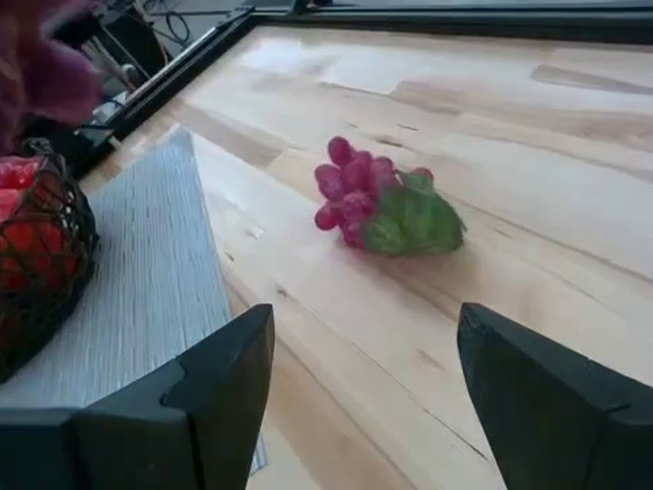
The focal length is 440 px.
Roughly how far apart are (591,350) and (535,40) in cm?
28.2

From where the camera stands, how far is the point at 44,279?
0.385 metres

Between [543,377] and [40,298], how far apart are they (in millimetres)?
429

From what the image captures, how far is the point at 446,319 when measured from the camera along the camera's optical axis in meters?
0.245

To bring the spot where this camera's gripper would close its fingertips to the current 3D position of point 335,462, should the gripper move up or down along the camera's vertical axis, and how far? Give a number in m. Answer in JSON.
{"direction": "down", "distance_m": 0.091}

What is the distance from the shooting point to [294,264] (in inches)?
13.05

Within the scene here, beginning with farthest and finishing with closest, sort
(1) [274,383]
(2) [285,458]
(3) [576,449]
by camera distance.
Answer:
(1) [274,383] → (2) [285,458] → (3) [576,449]

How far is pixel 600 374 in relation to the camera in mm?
68

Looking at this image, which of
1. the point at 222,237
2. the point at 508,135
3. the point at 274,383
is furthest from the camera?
the point at 222,237

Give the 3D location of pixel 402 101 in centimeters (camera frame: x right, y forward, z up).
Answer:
(6.9, 40.2, 13.1)

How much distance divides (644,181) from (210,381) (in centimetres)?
26.8

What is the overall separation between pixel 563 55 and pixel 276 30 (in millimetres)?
471

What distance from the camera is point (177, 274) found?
39.1 centimetres

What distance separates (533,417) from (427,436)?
0.502 feet

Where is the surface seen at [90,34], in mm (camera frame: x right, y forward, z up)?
(-548, 1017, 488)

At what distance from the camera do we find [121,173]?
60.9 centimetres

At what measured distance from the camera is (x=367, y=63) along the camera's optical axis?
47.7cm

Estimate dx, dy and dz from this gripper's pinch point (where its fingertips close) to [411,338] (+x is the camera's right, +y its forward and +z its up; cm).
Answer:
(3.7, 13.9, -3.3)

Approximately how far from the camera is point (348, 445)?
225 mm

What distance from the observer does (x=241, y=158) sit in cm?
47.4

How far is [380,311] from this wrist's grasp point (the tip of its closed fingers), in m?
0.163

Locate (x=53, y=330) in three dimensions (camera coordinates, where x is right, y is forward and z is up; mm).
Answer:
(-261, 419, -82)

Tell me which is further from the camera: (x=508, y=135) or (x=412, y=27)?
(x=412, y=27)

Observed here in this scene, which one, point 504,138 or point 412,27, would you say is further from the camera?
point 412,27

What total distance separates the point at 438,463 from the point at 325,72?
0.433 meters

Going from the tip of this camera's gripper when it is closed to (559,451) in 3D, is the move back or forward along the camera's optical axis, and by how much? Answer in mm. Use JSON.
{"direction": "back", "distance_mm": 43}

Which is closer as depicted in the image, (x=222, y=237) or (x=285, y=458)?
(x=285, y=458)
